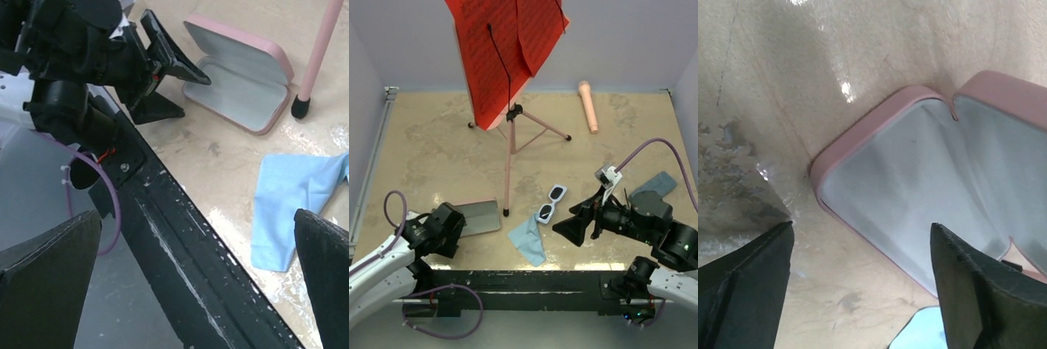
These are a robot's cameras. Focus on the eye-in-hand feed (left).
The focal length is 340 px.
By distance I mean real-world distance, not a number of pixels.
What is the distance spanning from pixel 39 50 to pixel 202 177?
0.242 m

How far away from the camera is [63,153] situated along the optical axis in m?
0.651

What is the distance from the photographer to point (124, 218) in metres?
0.508

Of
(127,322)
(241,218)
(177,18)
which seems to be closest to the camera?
(241,218)

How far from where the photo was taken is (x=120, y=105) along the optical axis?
2.011ft

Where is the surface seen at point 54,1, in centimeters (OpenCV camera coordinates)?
(-10.6, -15.3, 30.7)

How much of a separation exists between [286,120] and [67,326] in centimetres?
36.3

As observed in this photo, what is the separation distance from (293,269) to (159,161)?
247 millimetres

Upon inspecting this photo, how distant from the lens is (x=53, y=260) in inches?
4.12

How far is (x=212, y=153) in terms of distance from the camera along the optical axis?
0.463 m

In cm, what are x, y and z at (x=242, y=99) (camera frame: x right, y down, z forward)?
(9.2, -10.1, 45.9)

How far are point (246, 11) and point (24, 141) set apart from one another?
0.520 m

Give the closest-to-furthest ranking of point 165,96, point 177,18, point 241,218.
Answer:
1. point 241,218
2. point 165,96
3. point 177,18

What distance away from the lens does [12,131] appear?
30.99 inches

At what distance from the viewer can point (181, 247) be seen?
17.34 inches

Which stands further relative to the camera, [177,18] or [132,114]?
[177,18]

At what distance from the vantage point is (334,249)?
0.102 meters

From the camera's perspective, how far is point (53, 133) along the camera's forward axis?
48.5 cm

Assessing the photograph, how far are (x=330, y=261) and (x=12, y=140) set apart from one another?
0.795 meters

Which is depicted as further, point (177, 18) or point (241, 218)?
point (177, 18)

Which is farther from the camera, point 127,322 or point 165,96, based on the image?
point 165,96

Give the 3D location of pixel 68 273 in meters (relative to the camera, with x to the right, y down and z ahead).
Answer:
(-0.035, 0.033, 0.116)

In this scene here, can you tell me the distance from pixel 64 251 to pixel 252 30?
1.533 feet
